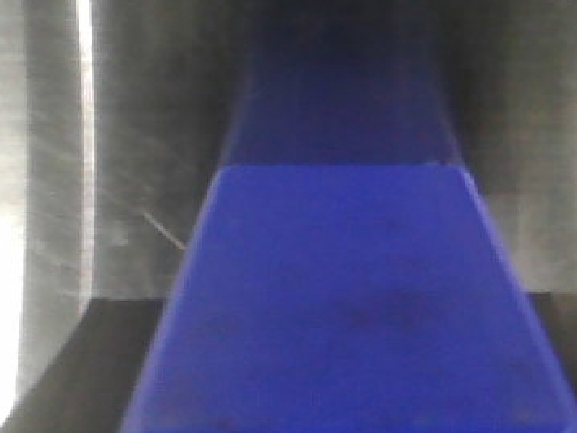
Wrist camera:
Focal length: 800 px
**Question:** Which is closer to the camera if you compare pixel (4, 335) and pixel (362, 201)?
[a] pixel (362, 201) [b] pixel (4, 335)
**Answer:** a

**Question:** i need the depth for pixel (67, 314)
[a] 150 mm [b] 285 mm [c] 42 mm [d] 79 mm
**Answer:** a

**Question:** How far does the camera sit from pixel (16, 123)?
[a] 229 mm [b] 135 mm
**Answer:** b

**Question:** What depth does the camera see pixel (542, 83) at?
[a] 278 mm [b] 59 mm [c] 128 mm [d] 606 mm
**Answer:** c

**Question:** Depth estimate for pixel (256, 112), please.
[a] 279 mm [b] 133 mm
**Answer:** b

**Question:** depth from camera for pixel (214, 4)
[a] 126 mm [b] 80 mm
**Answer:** a

